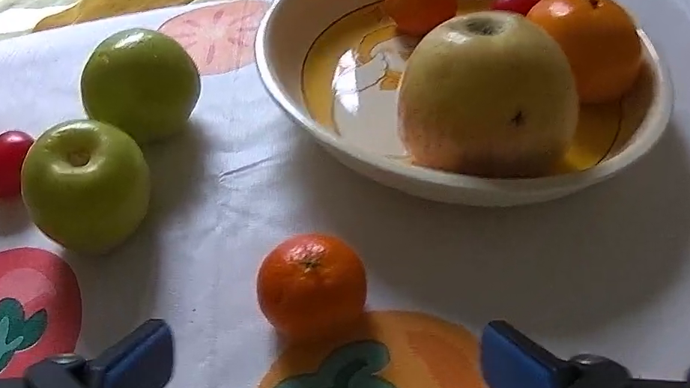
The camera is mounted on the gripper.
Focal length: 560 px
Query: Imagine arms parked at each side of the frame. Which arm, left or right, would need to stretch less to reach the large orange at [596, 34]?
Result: right
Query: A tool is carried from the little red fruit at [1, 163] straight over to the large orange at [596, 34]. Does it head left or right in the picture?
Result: right
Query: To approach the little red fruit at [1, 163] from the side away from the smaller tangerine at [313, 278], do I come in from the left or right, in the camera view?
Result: left
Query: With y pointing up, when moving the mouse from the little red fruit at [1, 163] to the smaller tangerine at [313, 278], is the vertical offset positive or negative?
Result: negative
